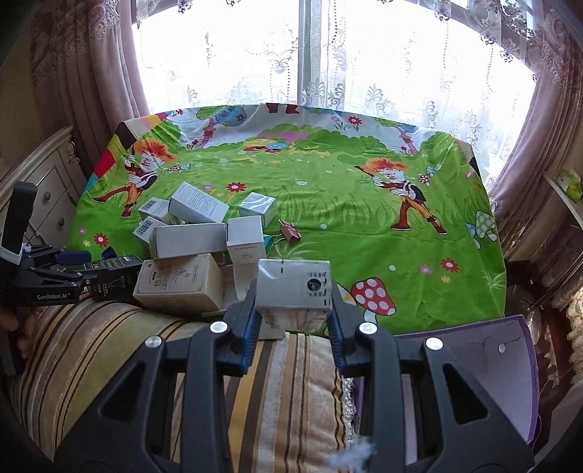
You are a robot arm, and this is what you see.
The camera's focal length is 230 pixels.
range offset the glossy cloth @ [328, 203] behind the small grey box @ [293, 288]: 0.287 m.
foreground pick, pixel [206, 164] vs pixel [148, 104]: Pixel [206, 164].
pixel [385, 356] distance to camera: 0.063 m.
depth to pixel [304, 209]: 0.371 m.
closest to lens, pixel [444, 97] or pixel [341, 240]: Pixel [341, 240].
